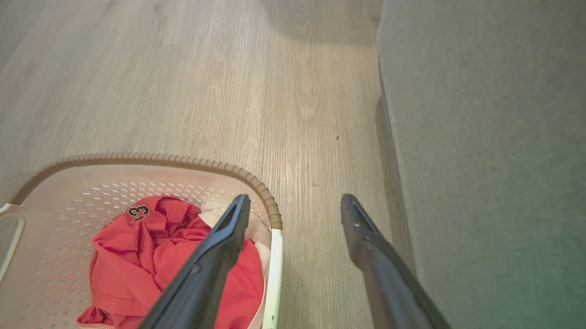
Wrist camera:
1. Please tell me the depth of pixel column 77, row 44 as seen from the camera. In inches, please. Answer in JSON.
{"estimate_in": 22.8}
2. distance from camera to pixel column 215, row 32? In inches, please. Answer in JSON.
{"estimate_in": 20.8}
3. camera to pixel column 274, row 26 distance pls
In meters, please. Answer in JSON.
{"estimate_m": 0.512}
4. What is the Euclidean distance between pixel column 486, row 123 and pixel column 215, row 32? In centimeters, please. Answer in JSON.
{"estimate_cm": 57.3}
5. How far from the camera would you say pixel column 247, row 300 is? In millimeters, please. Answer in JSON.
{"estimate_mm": 234}
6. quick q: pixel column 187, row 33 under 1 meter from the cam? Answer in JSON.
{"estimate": true}
